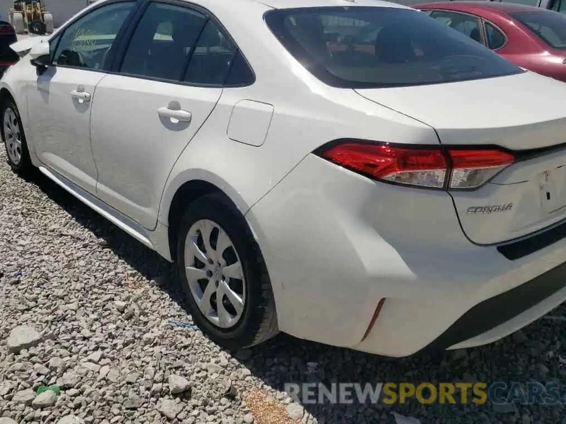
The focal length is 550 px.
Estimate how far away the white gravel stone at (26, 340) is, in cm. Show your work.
Edge pixels: (6, 339), (41, 339)
Physical span ≈ 15.8 cm
Span in the image = 41 − 6 = 35 px
Depth = focal length × physical span / span in the image = 550 × 15.8 / 35 = 248.3 cm
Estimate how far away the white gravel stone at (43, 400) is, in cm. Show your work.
Edge pixels: (32, 401), (57, 396)
Physical span ≈ 10.3 cm
Span in the image = √((57 − 32)² + (401 − 396)²) = 25 px
Depth = focal length × physical span / span in the image = 550 × 10.3 / 25 = 226.6 cm
